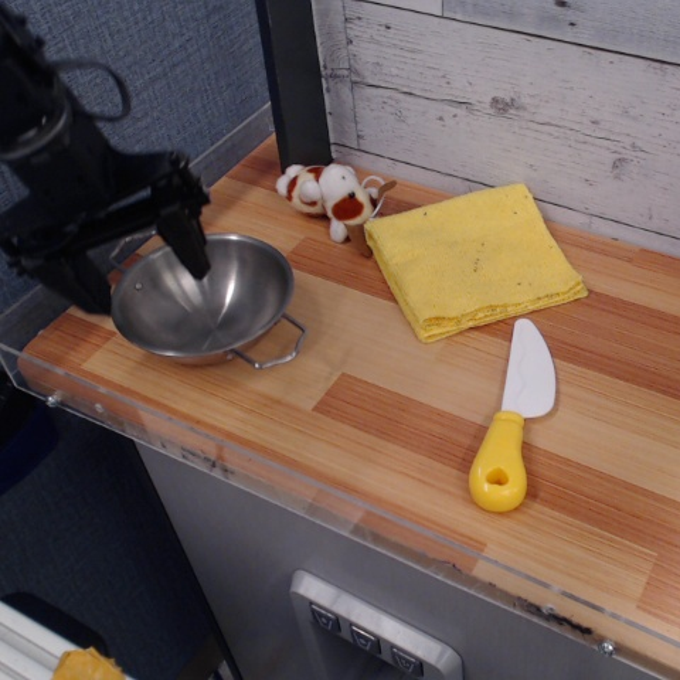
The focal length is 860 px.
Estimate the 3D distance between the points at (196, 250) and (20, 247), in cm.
7.9
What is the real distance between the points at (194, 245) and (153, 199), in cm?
2.9
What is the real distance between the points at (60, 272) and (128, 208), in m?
0.044
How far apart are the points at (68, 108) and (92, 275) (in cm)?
10.7
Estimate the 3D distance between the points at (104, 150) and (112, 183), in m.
0.019
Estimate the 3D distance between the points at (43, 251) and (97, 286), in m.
0.042
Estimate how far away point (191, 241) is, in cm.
42.1
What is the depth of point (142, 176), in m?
0.398
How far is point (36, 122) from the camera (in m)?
0.352
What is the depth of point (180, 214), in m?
0.406
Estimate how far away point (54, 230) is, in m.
0.417
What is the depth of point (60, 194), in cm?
38.1
